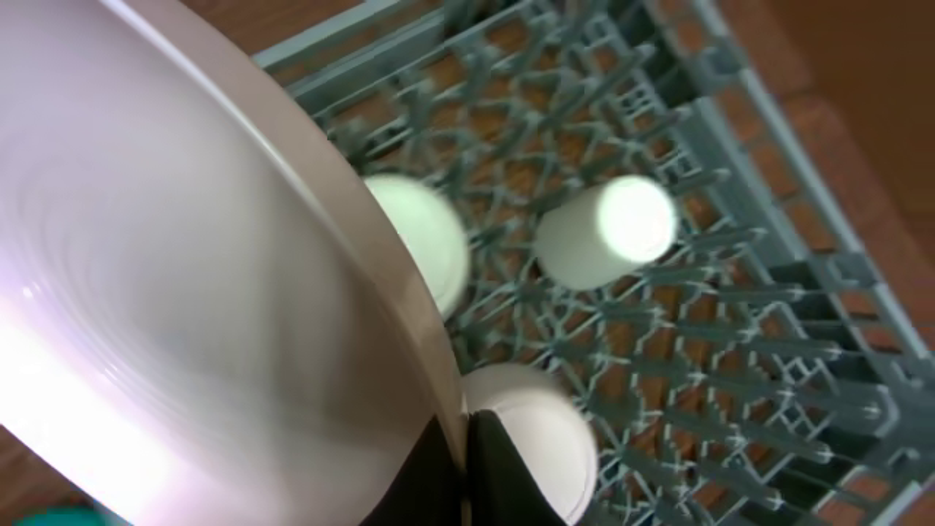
- the small white cup z distance from camera: 11.6 in
- the small white cup real-world length: 4.1 in
- the small white cup width: 2.4 in
